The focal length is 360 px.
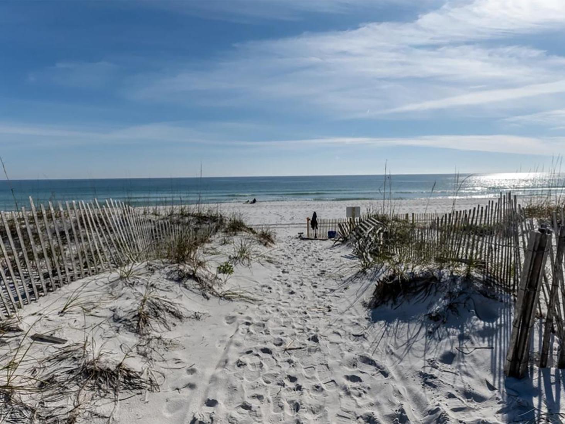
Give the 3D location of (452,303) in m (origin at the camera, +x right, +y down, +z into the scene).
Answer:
(1.99, 1.06, 4.15)

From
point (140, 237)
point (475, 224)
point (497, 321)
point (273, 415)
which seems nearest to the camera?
point (273, 415)

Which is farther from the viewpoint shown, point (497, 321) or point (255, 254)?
point (255, 254)

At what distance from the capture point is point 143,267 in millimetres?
5923

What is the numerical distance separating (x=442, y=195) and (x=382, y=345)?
50844 millimetres

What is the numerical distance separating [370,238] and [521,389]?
5.77 m

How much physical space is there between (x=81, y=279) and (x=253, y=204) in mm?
29163

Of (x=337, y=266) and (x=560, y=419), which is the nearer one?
(x=560, y=419)

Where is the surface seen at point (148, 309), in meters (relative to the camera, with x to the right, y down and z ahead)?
(-1.61, 1.18, 4.47)

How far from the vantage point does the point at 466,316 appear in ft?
13.0

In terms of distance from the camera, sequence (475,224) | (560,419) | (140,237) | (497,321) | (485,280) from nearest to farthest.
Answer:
(560,419) < (497,321) < (485,280) < (475,224) < (140,237)

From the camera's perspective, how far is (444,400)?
2794 mm

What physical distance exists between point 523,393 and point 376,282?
299 cm

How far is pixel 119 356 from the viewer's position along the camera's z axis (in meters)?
3.50

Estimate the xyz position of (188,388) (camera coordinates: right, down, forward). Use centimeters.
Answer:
(-82, 155, 322)

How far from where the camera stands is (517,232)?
4064 millimetres

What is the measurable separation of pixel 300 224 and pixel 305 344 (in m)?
15.6

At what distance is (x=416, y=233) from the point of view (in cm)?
670

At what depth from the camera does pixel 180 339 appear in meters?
4.16

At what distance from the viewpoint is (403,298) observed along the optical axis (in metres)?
4.75

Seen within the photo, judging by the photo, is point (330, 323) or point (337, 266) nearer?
point (330, 323)

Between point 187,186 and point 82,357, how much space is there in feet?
244

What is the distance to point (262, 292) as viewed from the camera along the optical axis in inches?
233
